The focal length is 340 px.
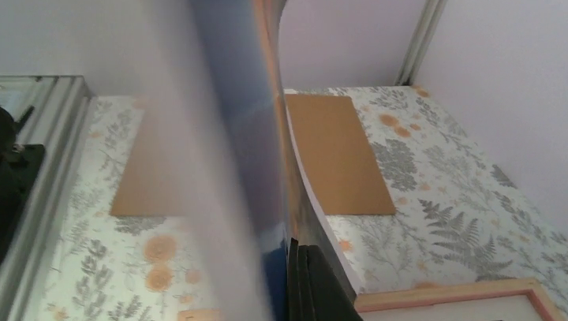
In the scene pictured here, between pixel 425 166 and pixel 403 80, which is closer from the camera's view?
pixel 425 166

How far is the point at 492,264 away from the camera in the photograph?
0.465 m

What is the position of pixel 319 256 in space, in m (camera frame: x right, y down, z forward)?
(0.009, 0.024, 0.086)

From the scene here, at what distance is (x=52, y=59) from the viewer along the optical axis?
62.8 cm

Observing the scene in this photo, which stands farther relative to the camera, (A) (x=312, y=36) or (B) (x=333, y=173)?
(A) (x=312, y=36)

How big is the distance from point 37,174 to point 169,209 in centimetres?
20.2

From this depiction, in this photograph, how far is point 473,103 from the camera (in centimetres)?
66.0

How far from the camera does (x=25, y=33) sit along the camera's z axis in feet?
1.920

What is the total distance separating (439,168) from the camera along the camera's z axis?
595mm

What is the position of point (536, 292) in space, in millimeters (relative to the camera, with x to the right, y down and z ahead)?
(312, 163, 421)

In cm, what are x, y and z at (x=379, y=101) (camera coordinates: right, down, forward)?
(20.6, -12.8, 72.8)

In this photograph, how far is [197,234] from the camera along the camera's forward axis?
1.449 feet

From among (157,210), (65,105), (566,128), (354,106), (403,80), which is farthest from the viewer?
(403,80)

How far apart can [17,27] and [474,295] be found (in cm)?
81.7

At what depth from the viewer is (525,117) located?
0.556m

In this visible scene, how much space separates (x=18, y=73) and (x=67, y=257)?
44.2 cm

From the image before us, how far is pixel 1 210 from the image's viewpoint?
1.371 ft

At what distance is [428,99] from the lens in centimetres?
75.9

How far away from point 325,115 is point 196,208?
0.321 meters

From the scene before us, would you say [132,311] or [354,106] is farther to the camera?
[354,106]

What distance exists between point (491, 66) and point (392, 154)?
0.792 ft

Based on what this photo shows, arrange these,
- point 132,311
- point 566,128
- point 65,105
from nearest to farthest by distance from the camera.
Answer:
point 132,311
point 566,128
point 65,105

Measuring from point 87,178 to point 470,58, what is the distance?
0.707 m
